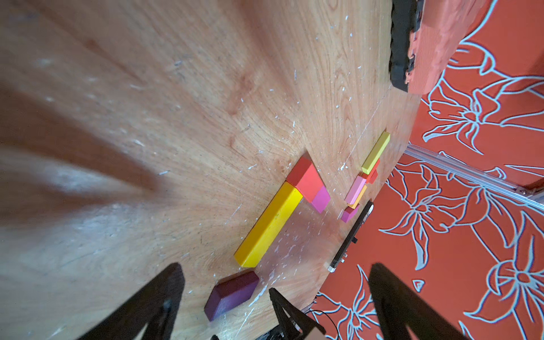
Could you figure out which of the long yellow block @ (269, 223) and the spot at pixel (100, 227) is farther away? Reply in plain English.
Depth comparison of the long yellow block @ (269, 223) and the spot at pixel (100, 227): the farther is the long yellow block @ (269, 223).

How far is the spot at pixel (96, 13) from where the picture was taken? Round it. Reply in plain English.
The spot at pixel (96, 13) has a depth from the camera of 6 cm.

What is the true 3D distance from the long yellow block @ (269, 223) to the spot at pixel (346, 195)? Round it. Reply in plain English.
Measured point to point, the long yellow block @ (269, 223) and the spot at pixel (346, 195) are 27 cm apart.

